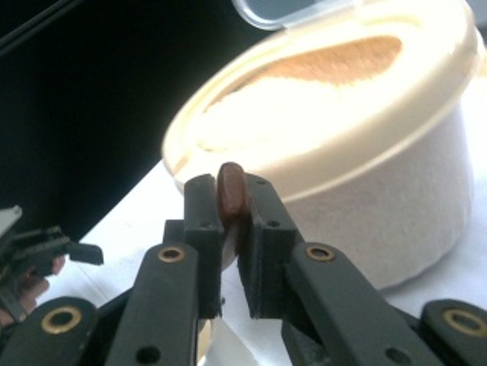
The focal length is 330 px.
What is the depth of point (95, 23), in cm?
116.8
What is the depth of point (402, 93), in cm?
14.1
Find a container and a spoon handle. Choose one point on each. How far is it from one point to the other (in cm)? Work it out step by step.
Container: pixel (361, 153), depth ≈ 14.4 cm
Spoon handle: pixel (229, 191), depth ≈ 9.4 cm
Difference across the image ≈ 6.5 cm
Depth difference = 14.4 - 9.4 = 5.0 cm
Total distance = √(difference across the image² + depth difference²) = √(6.5² + 5.0²) = 8.2 cm
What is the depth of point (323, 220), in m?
0.178
